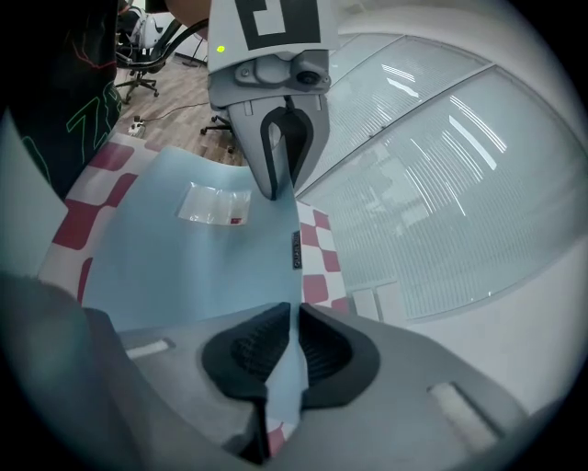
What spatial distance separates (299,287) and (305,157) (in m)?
0.131

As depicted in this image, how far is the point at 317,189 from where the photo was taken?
1113 millimetres

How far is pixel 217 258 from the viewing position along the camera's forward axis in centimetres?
15.8

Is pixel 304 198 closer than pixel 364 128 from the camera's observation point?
No

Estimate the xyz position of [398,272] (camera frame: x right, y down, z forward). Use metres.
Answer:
(0.510, 0.191, 0.579)

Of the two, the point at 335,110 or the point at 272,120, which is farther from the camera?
the point at 335,110

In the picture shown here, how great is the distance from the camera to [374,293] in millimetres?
600

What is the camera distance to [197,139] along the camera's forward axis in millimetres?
1094

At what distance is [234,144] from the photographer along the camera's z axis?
1.386 metres

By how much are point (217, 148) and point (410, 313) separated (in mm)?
2044

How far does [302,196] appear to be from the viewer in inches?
48.88

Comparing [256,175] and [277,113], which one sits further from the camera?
[256,175]

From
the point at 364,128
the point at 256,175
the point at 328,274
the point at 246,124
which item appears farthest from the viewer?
the point at 364,128

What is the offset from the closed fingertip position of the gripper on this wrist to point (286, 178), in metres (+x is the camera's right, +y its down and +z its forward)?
(-0.003, -0.115, 0.039)

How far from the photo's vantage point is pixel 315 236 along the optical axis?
1.230 feet

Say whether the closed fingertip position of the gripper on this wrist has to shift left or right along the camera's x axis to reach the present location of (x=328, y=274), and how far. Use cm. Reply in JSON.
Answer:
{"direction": "right", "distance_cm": 9.3}

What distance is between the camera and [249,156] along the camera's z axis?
11.5cm

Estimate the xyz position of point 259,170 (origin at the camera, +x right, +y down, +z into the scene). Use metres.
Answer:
(-0.035, -0.062, 0.126)

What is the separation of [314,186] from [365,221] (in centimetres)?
56.8

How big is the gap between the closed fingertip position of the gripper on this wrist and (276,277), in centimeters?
3.0

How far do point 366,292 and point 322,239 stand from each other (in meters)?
0.460

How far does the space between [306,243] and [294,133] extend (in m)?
0.247

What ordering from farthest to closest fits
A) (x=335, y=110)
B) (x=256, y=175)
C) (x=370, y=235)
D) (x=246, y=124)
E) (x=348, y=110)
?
(x=335, y=110) → (x=348, y=110) → (x=370, y=235) → (x=256, y=175) → (x=246, y=124)

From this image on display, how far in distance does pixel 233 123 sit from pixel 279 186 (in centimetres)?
7.8

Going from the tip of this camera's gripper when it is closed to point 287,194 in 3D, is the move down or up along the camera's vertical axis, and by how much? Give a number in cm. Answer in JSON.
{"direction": "up", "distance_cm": 9.6}

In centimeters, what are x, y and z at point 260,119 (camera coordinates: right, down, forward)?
(-2.9, -9.8, 9.6)

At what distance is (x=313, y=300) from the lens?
0.275m
